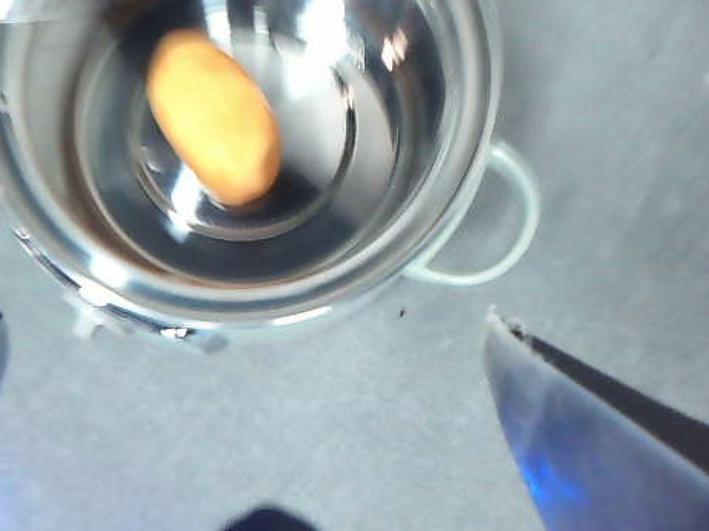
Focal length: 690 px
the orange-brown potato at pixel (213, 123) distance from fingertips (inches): 8.5
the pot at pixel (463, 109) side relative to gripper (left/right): right
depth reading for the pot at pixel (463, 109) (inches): 12.5
